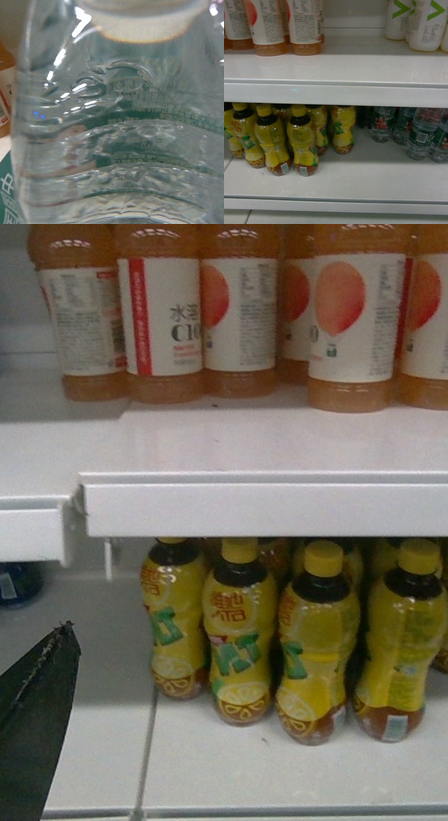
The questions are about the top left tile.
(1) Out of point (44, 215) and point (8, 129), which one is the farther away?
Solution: Point (8, 129)
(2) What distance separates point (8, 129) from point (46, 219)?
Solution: About 34.2 cm
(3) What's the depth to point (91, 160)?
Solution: About 14.6 cm
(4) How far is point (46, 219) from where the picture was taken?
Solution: About 14.6 cm
